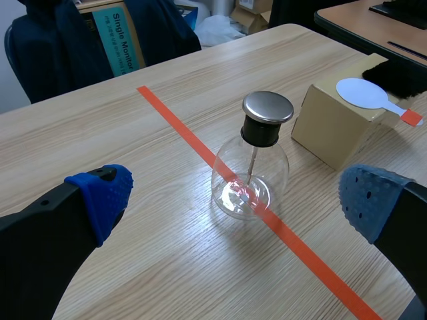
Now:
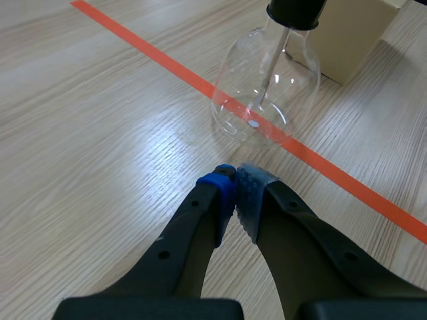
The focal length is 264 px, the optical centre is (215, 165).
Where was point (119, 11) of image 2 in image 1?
[168, 95]
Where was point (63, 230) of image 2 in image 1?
[92, 257]
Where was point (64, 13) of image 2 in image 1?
[131, 97]
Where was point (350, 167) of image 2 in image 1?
[318, 247]
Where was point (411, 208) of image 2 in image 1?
[365, 293]
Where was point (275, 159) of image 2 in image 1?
[253, 229]
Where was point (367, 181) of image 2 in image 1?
[330, 262]
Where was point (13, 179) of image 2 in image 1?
hidden
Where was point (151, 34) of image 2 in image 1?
[187, 115]
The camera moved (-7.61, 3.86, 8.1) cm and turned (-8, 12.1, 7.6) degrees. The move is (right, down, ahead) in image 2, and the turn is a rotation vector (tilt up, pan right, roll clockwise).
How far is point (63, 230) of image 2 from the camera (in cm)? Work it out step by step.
Same point in image 1: (92, 257)
Lens distortion: small
Corrected for the turn = (92, 257) rotated by (8, -12.1, -7.6) degrees = (36, 246)
Parallax in x = 36 - 63 = -27 px
Pixels from centre = 36 - 215 = -179 px
Depth = (focal length * move right - pixels from centre * move ahead) / parallax = (264 * (-7.61) - (-179) * 8.1) / (-27) = (-2009.04 - (-1449.9)) / (-27) = -559.14 / (-27) = 20.7 cm
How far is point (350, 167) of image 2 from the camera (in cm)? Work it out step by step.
Same point in image 1: (318, 247)
Lens distortion: small
Corrected for the turn = (318, 247) rotated by (8, -12.1, -7.6) degrees = (263, 195)
Parallax in x = 263 - 350 = -87 px
Pixels from centre = 263 - 215 = 48 px
Depth = (focal length * move right - pixels from centre * move ahead) / parallax = (264 * (-7.61) - 48 * 8.1) / (-87) = (-2009.04 - 388.8) / (-87) = -2397.84 / (-87) = 27.6 cm
